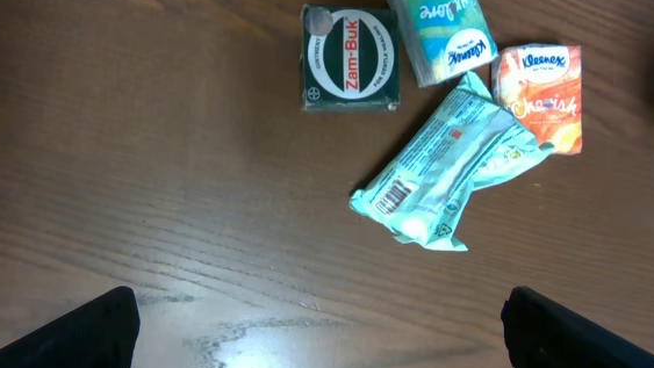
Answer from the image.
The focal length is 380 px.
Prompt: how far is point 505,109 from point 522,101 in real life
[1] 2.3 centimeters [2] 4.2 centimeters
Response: 1

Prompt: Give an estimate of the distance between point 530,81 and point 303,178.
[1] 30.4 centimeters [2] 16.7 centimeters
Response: 2

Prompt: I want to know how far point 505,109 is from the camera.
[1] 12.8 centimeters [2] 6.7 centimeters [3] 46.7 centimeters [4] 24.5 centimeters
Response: 4

